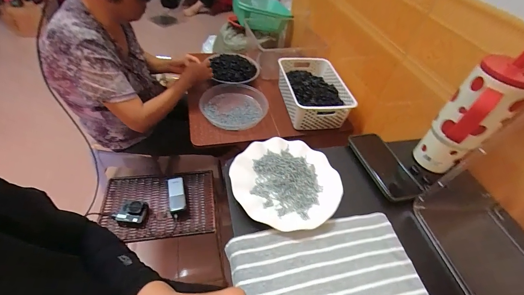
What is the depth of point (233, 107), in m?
0.875
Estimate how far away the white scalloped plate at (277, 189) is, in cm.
43.5
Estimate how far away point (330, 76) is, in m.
0.874
